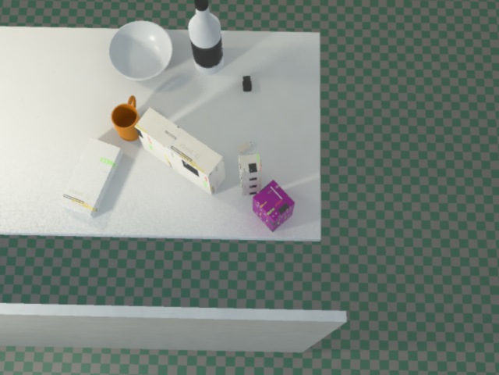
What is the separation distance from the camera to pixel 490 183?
261.0cm

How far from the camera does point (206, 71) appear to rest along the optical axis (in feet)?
6.020

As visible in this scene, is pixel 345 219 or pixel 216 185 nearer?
pixel 216 185

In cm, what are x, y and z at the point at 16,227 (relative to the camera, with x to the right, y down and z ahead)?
(-56.9, 9.8, 174.6)

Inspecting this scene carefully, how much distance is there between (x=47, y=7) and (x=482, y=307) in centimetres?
198.3

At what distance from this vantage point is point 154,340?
1.965 metres

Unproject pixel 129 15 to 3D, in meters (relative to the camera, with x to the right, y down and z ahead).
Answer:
(-0.469, -0.673, 2.797)

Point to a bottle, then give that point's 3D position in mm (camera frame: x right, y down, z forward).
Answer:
(206, 39), at (-101, -345, 1671)

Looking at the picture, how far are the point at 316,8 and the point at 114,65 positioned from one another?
4.023 ft

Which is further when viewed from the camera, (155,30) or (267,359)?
(267,359)

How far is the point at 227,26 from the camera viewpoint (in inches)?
109.60

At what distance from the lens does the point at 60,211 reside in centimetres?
175.7

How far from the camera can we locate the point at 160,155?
1.740 meters

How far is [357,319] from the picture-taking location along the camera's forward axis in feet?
8.135

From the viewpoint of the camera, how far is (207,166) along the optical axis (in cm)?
161.4

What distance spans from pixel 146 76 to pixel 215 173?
1.177 feet

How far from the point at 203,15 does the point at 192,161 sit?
0.328 meters

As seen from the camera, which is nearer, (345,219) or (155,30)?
(155,30)
